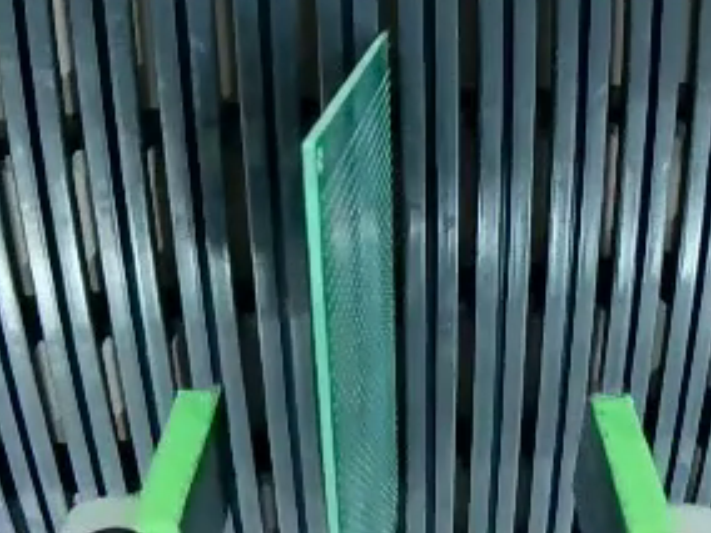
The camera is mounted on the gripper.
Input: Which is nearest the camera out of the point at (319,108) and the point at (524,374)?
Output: point at (319,108)
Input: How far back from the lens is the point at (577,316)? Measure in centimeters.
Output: 20.0
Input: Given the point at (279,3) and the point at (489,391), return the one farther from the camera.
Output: point at (489,391)
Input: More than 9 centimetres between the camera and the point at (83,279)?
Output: Yes.
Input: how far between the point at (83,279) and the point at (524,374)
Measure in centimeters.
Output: 10.3
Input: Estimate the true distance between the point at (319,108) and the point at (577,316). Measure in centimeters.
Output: 7.6
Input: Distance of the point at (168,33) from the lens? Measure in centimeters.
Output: 16.5
